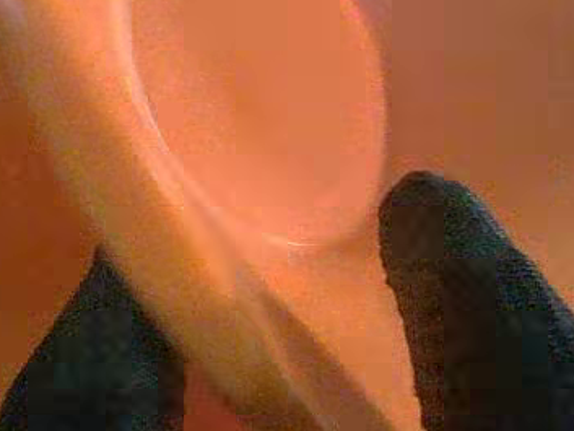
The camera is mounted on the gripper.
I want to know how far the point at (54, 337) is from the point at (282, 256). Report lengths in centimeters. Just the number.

7.4

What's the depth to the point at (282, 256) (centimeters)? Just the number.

13.5

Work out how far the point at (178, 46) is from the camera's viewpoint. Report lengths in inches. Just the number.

5.1

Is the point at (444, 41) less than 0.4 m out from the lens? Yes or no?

yes

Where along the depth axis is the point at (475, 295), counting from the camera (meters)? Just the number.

0.075

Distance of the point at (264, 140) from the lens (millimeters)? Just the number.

143

